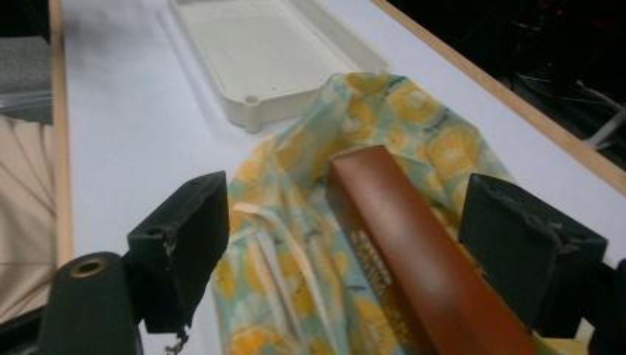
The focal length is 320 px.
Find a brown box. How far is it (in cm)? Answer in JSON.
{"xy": [451, 317], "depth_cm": 18.0}
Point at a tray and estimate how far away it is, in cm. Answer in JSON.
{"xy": [272, 46], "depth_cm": 45.0}
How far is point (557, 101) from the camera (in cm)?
171.6
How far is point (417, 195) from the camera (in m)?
0.229
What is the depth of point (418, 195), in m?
0.229
